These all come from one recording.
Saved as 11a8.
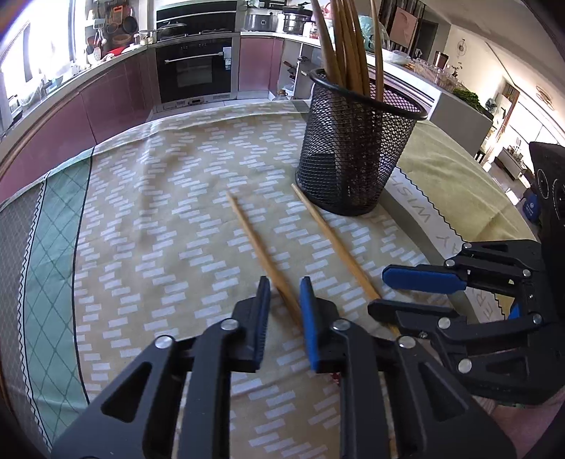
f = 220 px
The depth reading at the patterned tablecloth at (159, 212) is 6.0 inches.
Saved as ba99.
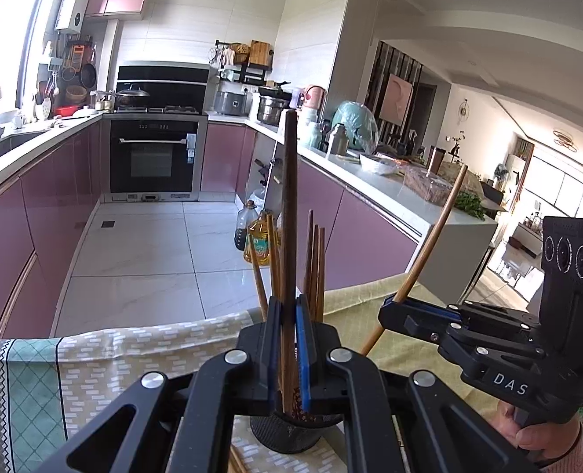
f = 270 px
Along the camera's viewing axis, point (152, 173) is 80.0 inches out.
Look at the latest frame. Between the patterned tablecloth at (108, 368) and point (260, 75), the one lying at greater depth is point (260, 75).
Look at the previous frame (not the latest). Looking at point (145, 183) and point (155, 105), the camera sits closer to point (145, 183).
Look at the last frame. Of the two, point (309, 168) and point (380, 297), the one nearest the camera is point (380, 297).
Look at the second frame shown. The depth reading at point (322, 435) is 9.4 inches.
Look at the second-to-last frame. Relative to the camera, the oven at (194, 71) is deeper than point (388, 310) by 57.8 inches.
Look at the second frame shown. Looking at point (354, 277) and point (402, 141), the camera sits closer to point (354, 277).
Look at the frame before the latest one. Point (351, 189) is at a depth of 6.1 inches.
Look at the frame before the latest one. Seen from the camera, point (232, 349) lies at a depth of 2.6 inches.
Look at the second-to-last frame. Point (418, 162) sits 9.7 inches from the camera.
